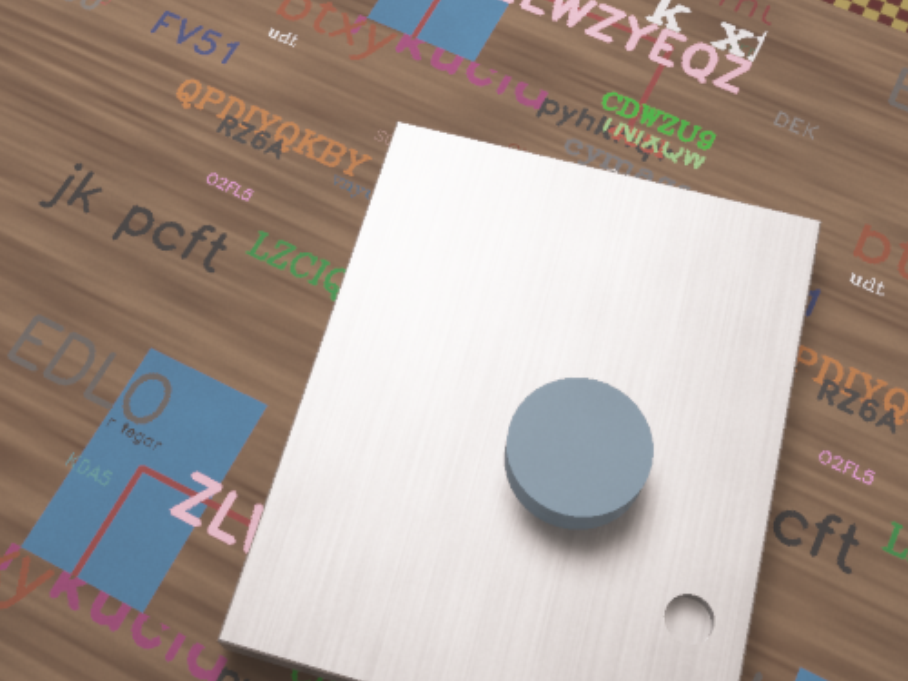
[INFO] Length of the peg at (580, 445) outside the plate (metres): 0.010
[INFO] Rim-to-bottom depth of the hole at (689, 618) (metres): 0.004
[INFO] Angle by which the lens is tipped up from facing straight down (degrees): 24
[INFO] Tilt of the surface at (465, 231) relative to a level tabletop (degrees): 0
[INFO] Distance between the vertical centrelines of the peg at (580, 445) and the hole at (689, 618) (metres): 0.040
